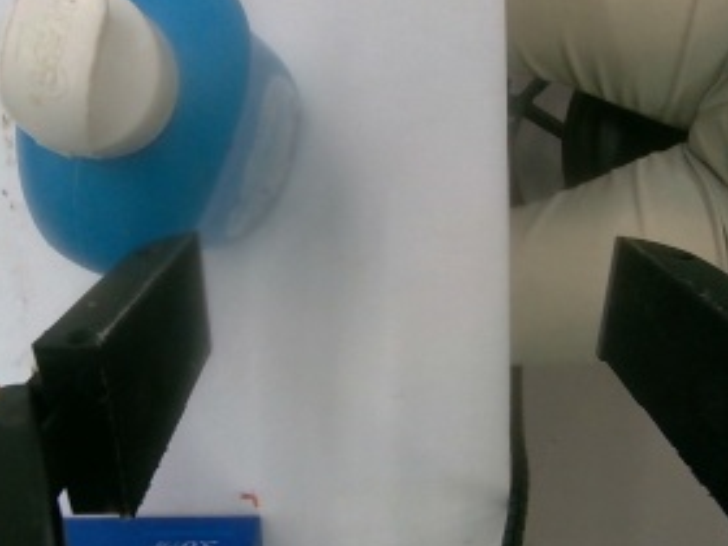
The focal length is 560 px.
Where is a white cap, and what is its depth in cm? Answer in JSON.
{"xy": [87, 79], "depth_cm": 10.4}
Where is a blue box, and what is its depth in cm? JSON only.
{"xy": [131, 536], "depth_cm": 29.7}
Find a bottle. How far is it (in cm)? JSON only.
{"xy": [146, 89], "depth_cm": 11.5}
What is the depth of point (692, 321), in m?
0.08
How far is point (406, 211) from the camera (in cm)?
29.6
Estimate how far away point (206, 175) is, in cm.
14.0
